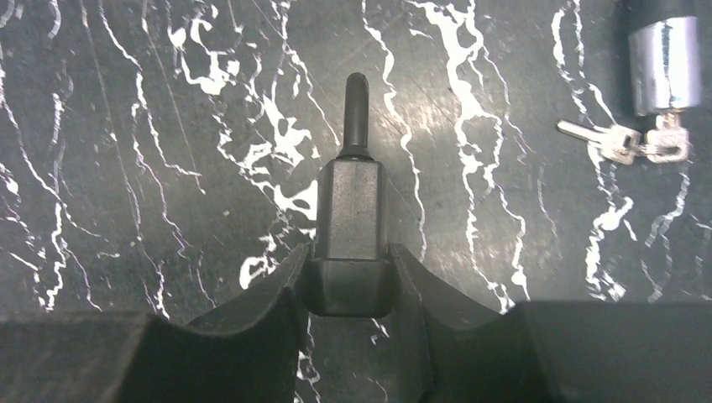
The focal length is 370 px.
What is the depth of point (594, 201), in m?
0.193
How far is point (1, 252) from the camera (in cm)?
21.4
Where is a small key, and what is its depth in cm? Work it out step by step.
Location: (616, 140)
Opposite edges: (557, 125), (637, 149)
Apparent size = sqrt((637 - 557)^2 + (149 - 125)^2) = 84 px
True size: about 4.3 cm
Depth = focal length * true size / apparent size = 370 * 4.3 / 84 = 18.9 cm
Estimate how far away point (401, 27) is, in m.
0.188
